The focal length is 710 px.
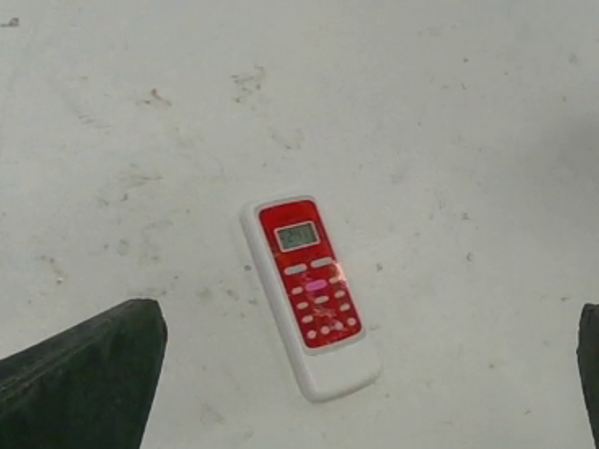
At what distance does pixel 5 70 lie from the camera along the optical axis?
0.455 metres

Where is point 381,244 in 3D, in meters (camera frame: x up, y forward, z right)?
(-0.015, 0.501, 0.060)

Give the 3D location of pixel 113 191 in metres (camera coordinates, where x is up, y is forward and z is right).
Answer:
(0.020, 0.448, -0.111)

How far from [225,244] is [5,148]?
0.454 feet

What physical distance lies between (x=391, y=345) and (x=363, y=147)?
5.91 inches

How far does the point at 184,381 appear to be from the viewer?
16.52 inches

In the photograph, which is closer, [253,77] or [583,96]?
[253,77]

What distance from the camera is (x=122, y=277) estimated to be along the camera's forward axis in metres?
0.431

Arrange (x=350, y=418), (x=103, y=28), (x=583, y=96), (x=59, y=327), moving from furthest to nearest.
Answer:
(x=583, y=96)
(x=103, y=28)
(x=350, y=418)
(x=59, y=327)

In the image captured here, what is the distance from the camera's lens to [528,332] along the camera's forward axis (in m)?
0.516

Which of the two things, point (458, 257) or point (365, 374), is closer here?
point (365, 374)

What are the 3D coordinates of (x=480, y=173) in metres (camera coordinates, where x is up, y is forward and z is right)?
(0.041, 0.557, 0.147)

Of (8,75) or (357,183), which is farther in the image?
(357,183)

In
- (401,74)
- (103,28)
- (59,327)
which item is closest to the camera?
(59,327)

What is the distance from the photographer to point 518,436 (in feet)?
1.572

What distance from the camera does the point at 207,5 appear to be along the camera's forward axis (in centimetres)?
52.5

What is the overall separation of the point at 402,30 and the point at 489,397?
1.004 ft

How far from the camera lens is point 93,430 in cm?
12.0

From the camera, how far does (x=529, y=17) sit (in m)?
0.652

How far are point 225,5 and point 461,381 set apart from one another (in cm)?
32.1

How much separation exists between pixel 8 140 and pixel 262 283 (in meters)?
0.171

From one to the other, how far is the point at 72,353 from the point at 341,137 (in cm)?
42.3

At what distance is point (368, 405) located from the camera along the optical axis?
452 millimetres
